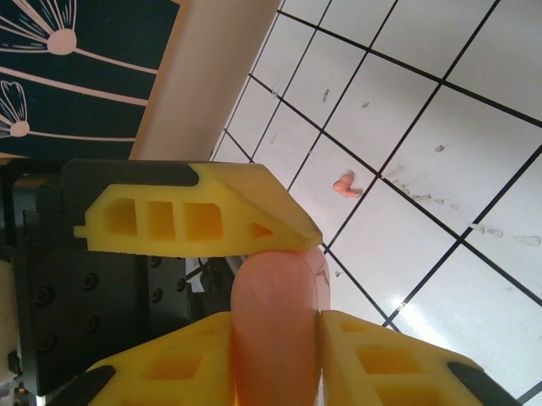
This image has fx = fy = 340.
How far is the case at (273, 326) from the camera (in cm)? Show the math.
Real size: about 2.1 cm
Endpoints: (233, 326), (318, 326)
Size in the image = 318 - 233 = 85 px
Distance = focal length * real size / size in the image = 340 * 2.1 / 85 = 8.4 cm
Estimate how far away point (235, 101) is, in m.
0.560
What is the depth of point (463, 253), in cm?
26.9
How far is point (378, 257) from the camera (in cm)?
32.8
